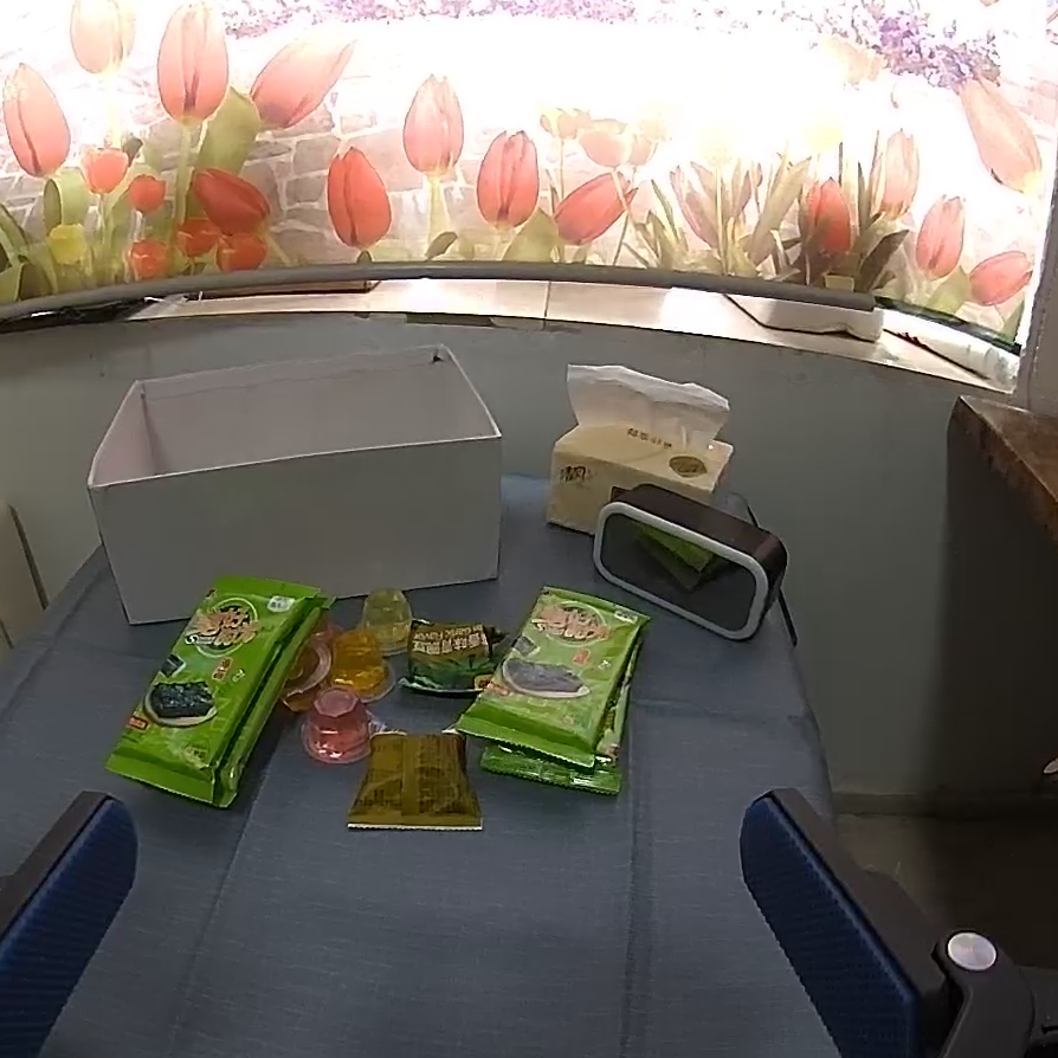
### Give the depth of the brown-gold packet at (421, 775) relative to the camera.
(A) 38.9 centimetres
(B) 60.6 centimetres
(A)

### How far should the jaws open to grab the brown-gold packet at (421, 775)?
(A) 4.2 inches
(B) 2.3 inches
(B)

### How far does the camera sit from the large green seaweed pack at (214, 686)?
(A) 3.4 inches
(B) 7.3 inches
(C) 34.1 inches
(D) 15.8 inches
(D)

